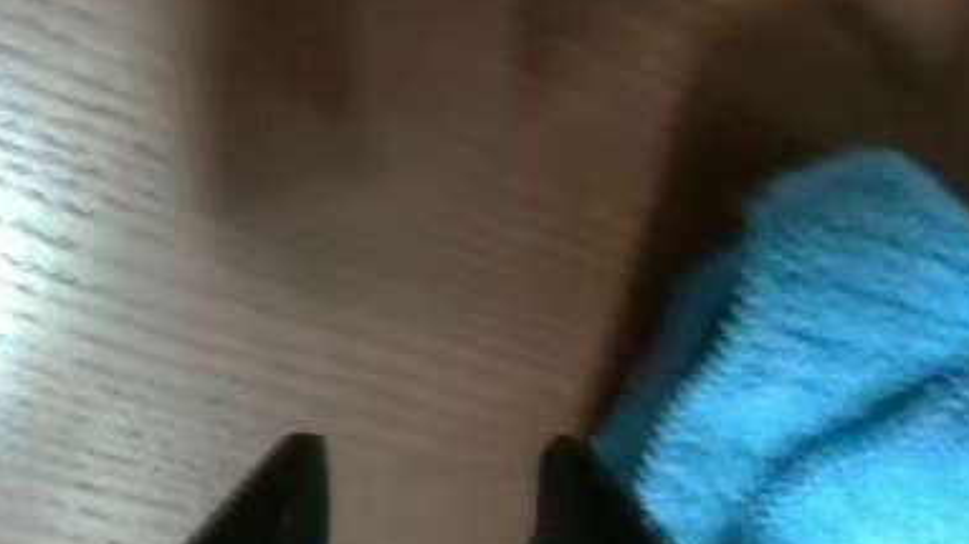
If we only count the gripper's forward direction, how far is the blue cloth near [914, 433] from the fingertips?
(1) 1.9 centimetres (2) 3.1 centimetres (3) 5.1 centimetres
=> 1
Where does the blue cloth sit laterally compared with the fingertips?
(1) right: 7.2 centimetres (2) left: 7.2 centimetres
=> 1
